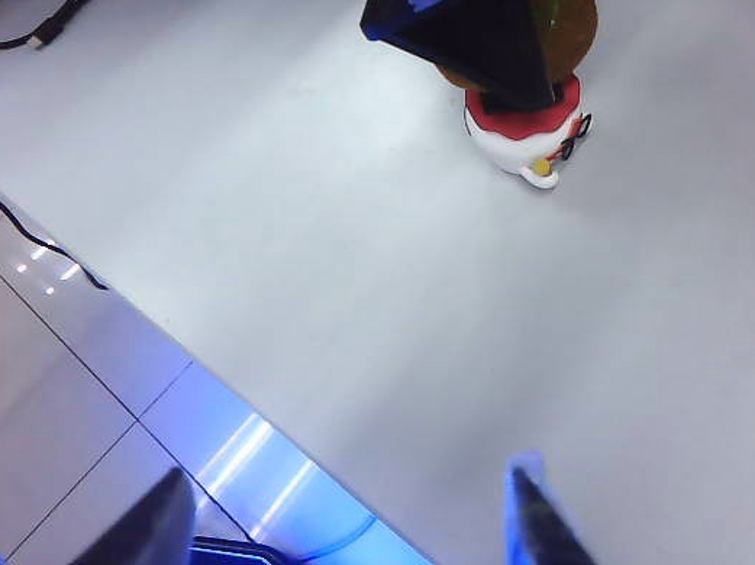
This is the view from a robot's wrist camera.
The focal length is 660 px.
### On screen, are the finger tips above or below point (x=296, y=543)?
above

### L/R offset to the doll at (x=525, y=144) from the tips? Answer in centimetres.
5.6 centimetres right

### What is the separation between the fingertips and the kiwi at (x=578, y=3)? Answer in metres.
0.208 metres

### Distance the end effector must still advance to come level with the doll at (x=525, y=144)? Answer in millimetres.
204 millimetres

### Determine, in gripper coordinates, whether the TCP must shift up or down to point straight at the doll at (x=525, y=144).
down

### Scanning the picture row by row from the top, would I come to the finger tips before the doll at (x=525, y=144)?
no

